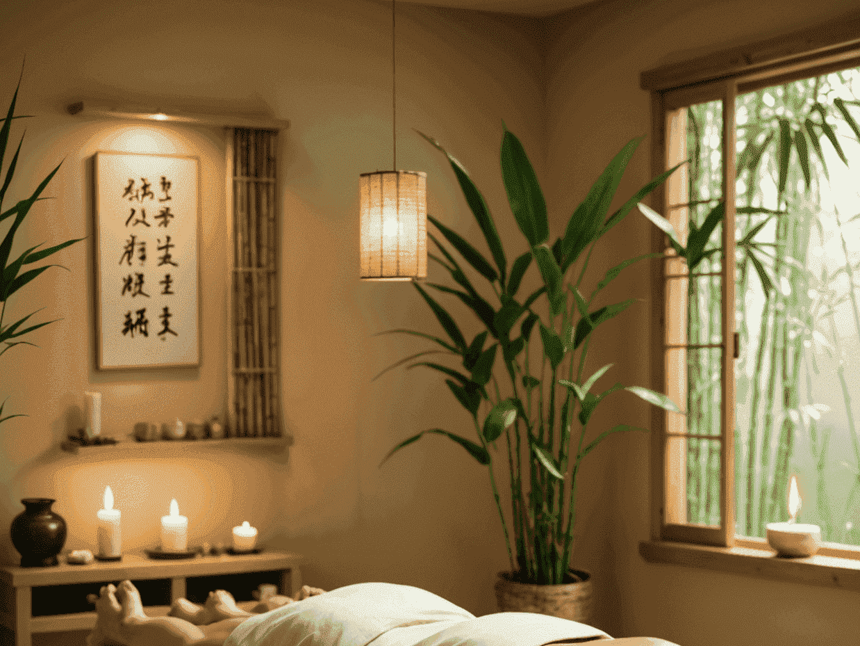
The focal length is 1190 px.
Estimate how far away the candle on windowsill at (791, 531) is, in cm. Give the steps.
Edge pixels: (789, 481), (819, 546)
Physical span ≈ 23.2 cm
Span in pixels = √((819 - 789)² + (546 - 481)²) = 72 px
Depth = focal length · physical span / span in pixels = 1190 · 23.2 / 72 = 383.4 cm
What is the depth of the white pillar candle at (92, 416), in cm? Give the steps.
Edge pixels: (92, 391), (92, 440)
Physical span ≈ 16.0 cm
Span in pixels = 440 - 391 = 49 px
Depth = focal length · physical span / span in pixels = 1190 · 16.0 / 49 = 388.6 cm
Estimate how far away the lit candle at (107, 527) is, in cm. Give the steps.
Edge pixels: (109, 486), (109, 559)
Physical span ≈ 23.5 cm
Span in pixels = 559 - 486 = 73 px
Depth = focal length · physical span / span in pixels = 1190 · 23.5 / 73 = 383.1 cm
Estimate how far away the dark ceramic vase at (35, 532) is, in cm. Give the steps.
Edge pixels: (38, 497), (38, 566)
Physical span ≈ 21.6 cm
Span in pixels = 566 - 497 = 69 px
Depth = focal length · physical span / span in pixels = 1190 · 21.6 / 69 = 372.5 cm
